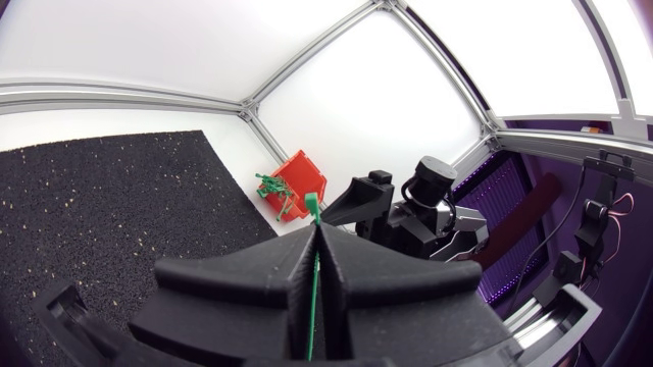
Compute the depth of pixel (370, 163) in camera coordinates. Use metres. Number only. 0.872
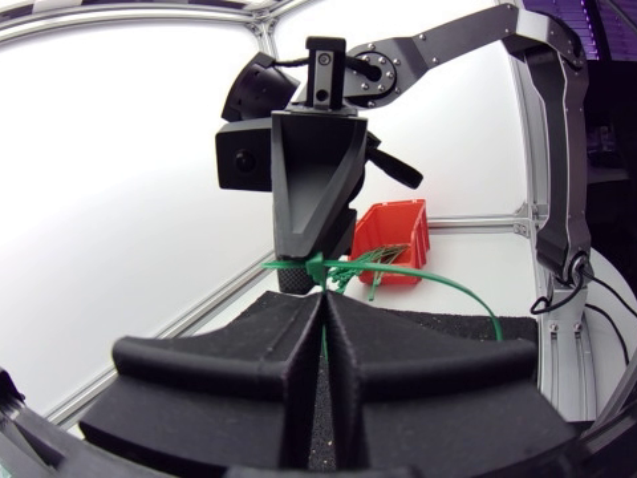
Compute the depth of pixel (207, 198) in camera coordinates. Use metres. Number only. 0.731
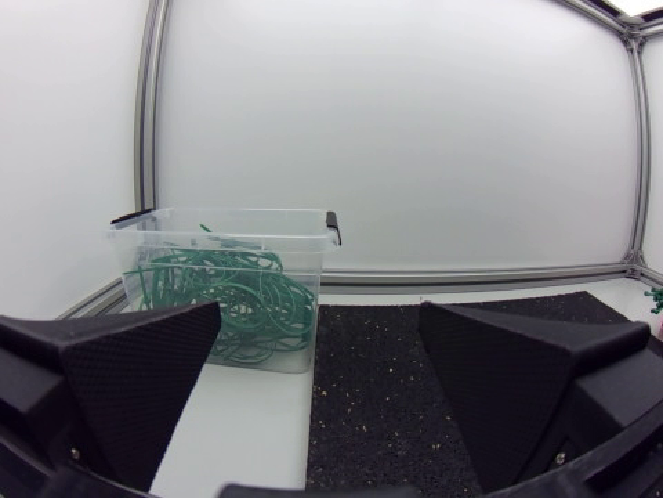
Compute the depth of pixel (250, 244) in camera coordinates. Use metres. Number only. 0.297
